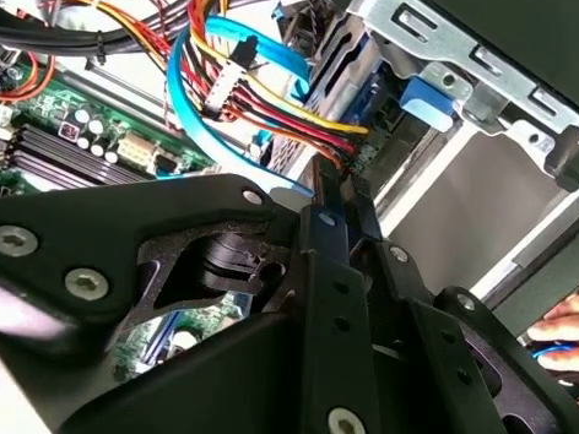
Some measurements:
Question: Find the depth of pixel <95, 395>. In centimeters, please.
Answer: The photo places pixel <95, 395> at a depth of 6.8 centimetres.

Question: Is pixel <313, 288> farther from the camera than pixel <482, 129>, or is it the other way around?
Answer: Seen from the camera, of pixel <313, 288> and pixel <482, 129> the further one is pixel <482, 129>.

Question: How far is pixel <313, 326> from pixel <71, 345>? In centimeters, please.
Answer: The direct distance between pixel <313, 326> and pixel <71, 345> works out to 3.6 centimetres.

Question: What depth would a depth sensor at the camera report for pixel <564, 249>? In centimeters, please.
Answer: From the lens, pixel <564, 249> is about 16.1 centimetres away.

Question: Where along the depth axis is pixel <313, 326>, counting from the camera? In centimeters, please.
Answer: The distance from the camera to pixel <313, 326> is 7.9 centimetres.

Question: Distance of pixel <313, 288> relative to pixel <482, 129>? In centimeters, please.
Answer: Pixel <482, 129> and pixel <313, 288> are 9.8 centimetres apart.

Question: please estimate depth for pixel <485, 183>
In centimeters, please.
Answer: In this image, the depth of pixel <485, 183> is roughly 23.5 centimetres.

